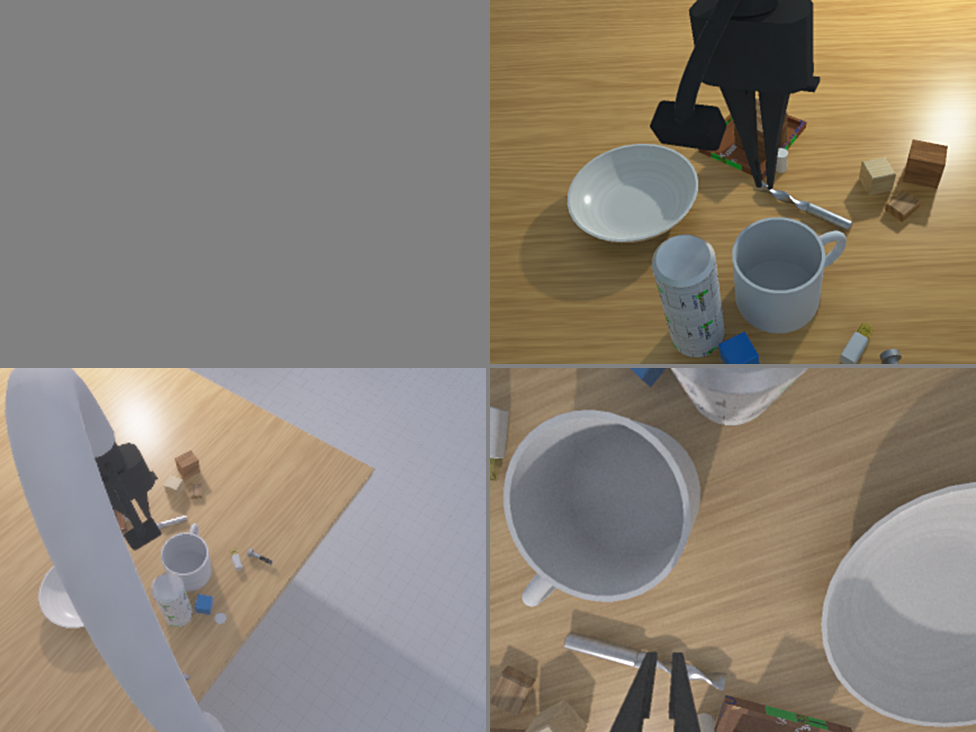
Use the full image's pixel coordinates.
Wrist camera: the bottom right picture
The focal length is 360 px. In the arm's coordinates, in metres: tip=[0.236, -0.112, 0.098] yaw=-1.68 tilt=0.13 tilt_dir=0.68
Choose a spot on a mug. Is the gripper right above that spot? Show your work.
Mug: pixel (600, 505)
Spot straight below the gripper: (685, 585)
Gap right in the picture ≈ -0.056 m
Gap up in the picture ≈ 0.055 m
Picture right, in the arm's axes = (cos(yaw), sin(yaw)) = (cos(-1.68), sin(-1.68)) = (-0.109, -0.994)
Picture up, in the arm's axes = (-sin(yaw), cos(yaw)) = (0.994, -0.109)
Move = gap right × picture right + gap up × picture up = -0.056 × (-0.109, -0.994) + 0.055 × (0.994, -0.109) = (0.061, 0.050) m
Target = tip + move = (0.236, -0.112) + (0.061, 0.050) = (0.297, -0.062) m
Length of the move = √(0.061² + 0.050²) = 0.079 m
Lined up (within 0.02 m)? 0.079 ≥ 0.02, so no
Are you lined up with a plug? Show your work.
Plug: pixel (490, 441)
Spot straight below the gripper: (685, 585)
Gap right in the picture ≈ -0.120 m
Gap up in the picture ≈ 0.094 m
Picture right, in the arm's axes = (cos(yaw), sin(yaw)) = (cos(-1.68), sin(-1.68)) = (-0.109, -0.994)
Picture up, in the arm's axes = (-sin(yaw), cos(yaw)) = (0.994, -0.109)
Move = gap right × picture right + gap up × picture up = -0.120 × (-0.109, -0.994) + 0.094 × (0.994, -0.109) = (0.107, 0.109) m
Target = tip + move = (0.236, -0.112) + (0.107, 0.109) = (0.343, -0.003) m
Length of the move = √(0.107² + 0.109²) = 0.153 m
Lined up (within 0.02 m)? 0.153 ≥ 0.02, so no
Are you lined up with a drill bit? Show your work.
Drill bit: pixel (633, 657)
Spot straight below the gripper: (685, 585)
Gap right in the picture ≈ -0.035 m
Gap up in the picture ≈ -0.053 m
Picture right, in the arm's axes = (cos(yaw), sin(yaw)) = (cos(-1.68), sin(-1.68)) = (-0.109, -0.994)
Picture up, in the arm's axes = (-sin(yaw), cos(yaw)) = (0.994, -0.109)
Move = gap right × picture right + gap up × picture up = -0.035 × (-0.109, -0.994) + (-0.053) × (0.994, -0.109) = (-0.049, 0.041) m
Target = tip + move = (0.236, -0.112) + (-0.049, 0.041) = (0.187, -0.071) m
Length of the move = √((-0.049)² + 0.041²) = 0.064 m
Lined up (within 0.02 m)? 0.064 ≥ 0.02, so no
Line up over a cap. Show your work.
Cap: pixel (707, 731)
Spot straight below the gripper: (685, 585)
Gap right in the picture ≈ 0.020 m
Gap up in the picture ≈ -0.107 m
Picture right, in the arm's axes = (cos(yaw), sin(yaw)) = (cos(-1.68), sin(-1.68)) = (-0.109, -0.994)
Picture up, in the arm's axes = (-sin(yaw), cos(yaw)) = (0.994, -0.109)
Move = gap right × picture right + gap up × picture up = 0.020 × (-0.109, -0.994) + (-0.107) × (0.994, -0.109) = (-0.109, -0.008) m
Target = tip + move = (0.236, -0.112) + (-0.109, -0.008) = (0.127, -0.120) m
Length of the move = √((-0.109)² + (-0.008)²) = 0.109 m
Lined up to begin with (within 0.02 m)? 0.109 ≥ 0.02, so no
